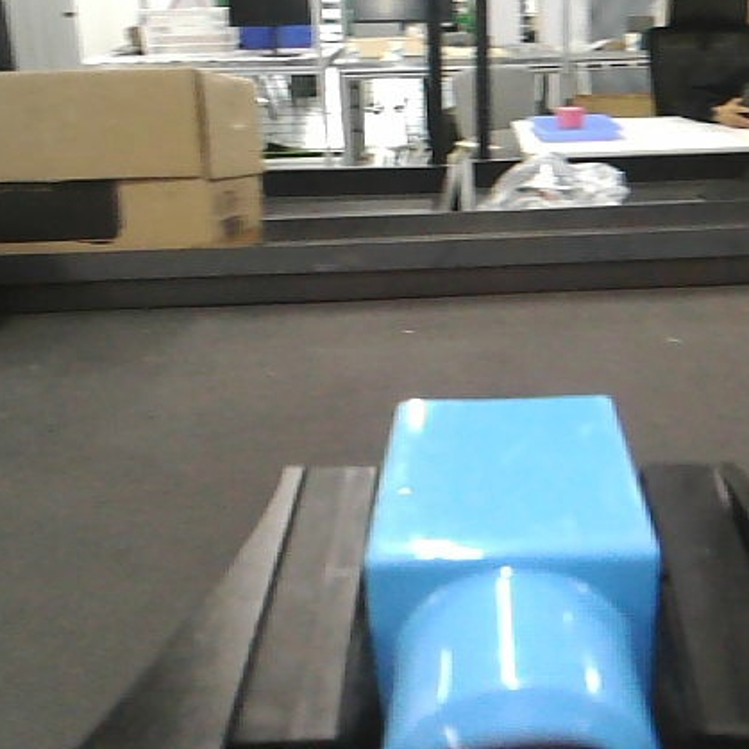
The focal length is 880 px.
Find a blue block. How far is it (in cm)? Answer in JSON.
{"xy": [512, 565], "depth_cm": 8.4}
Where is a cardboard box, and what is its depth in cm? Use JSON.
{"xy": [138, 158], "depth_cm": 106.5}
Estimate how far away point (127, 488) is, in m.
0.710
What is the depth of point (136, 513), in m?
0.676
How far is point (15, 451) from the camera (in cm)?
77.3
